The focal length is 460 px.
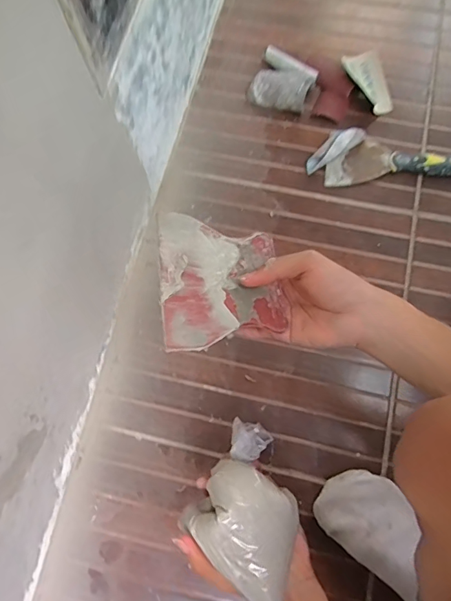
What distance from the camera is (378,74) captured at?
0.73 metres

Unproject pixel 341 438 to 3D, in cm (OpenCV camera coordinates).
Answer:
(14.9, 17.7, 58.9)

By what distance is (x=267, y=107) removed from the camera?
74.2 centimetres

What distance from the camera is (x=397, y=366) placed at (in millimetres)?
376

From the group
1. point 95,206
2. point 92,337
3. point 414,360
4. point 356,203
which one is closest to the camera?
point 414,360

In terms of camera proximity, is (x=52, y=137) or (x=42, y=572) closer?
(x=52, y=137)

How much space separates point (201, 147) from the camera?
2.407ft

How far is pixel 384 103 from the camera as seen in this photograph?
715mm

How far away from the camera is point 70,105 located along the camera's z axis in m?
0.42

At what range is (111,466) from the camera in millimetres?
585

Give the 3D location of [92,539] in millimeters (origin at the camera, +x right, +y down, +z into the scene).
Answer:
(-163, 293, 562)

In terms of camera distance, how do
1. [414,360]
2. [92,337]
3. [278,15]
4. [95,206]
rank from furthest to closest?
[278,15] > [92,337] > [95,206] > [414,360]

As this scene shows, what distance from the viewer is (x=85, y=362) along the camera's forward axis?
0.57 m

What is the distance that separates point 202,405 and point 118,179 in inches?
12.14

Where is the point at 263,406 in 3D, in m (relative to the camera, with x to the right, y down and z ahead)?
(0.050, 0.139, 0.599)

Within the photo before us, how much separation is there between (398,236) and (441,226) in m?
0.06

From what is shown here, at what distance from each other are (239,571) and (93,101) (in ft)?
1.50

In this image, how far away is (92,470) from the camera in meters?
0.58

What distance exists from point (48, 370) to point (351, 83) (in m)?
0.62

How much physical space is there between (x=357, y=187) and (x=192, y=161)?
0.26 m

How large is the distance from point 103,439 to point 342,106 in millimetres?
615

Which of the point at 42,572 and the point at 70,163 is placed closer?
the point at 70,163

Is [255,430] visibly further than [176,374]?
No
